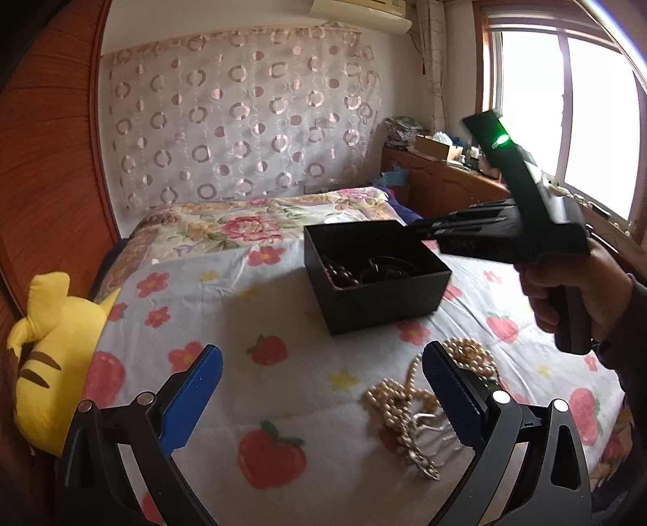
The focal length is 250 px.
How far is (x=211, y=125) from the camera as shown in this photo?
59.55 inches

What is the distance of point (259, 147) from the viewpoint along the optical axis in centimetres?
175.3

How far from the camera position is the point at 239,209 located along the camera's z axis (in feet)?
3.98

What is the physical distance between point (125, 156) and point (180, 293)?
2.00m

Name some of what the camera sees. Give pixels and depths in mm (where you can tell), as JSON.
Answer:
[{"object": "black box", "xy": [380, 297], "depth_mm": 216}, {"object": "pearl necklace", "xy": [409, 398]}, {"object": "bedsheet", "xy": [259, 388], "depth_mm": 183}]

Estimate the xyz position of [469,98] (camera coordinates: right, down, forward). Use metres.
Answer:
(1.198, -1.448, 1.381)

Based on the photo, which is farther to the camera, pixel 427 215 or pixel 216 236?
pixel 427 215

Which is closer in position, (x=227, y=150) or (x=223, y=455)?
(x=223, y=455)

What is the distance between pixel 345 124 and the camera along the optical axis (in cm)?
183.0

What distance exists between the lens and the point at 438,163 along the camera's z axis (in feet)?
4.97

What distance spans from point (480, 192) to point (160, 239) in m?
1.73

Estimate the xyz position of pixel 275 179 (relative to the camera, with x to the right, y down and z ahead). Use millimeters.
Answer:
(-400, -802, 1954)

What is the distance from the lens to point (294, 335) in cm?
23.3

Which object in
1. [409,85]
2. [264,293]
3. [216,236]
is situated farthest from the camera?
[409,85]

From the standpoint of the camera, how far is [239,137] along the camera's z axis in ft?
5.41

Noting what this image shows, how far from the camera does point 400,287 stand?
0.708 ft

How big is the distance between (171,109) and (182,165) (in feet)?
1.62

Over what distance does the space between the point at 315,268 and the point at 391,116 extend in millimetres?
2299
